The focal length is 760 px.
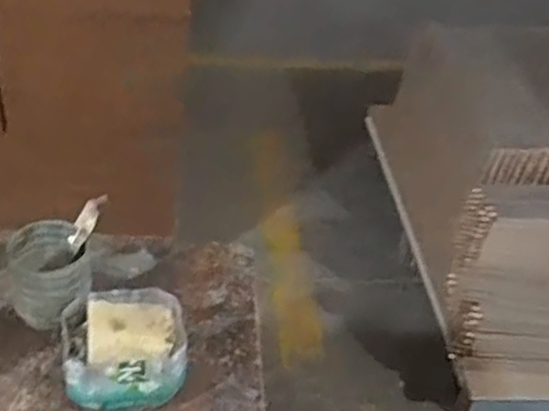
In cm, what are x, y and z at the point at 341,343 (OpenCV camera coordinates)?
(14.8, 30.7, 168.0)

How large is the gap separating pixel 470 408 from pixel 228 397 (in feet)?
3.152

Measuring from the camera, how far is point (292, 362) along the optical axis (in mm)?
1664

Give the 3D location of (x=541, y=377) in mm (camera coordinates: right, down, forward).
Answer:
(514, 332, 1471)

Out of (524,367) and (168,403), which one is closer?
(168,403)

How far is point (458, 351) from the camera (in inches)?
57.62

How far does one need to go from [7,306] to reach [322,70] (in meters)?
1.656

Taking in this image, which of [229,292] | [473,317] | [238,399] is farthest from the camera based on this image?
[473,317]

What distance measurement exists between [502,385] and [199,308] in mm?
944

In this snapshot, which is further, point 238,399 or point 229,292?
point 229,292

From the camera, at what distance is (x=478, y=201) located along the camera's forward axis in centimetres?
145.3

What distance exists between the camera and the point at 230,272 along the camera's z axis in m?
0.752

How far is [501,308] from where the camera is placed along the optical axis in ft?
4.723

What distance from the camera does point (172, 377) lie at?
0.589 meters

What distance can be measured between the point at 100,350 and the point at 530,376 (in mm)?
1114

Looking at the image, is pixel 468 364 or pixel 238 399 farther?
pixel 468 364

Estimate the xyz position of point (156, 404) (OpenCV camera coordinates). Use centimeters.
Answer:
(-9.7, 16.3, 61.0)

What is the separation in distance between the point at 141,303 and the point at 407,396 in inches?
42.60

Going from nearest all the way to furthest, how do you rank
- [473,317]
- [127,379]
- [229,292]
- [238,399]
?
[127,379]
[238,399]
[229,292]
[473,317]

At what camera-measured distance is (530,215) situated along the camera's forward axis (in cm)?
146.4

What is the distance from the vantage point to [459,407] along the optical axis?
1.505 meters

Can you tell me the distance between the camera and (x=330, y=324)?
168.8 cm

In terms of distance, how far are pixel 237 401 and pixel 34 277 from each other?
20.1 centimetres
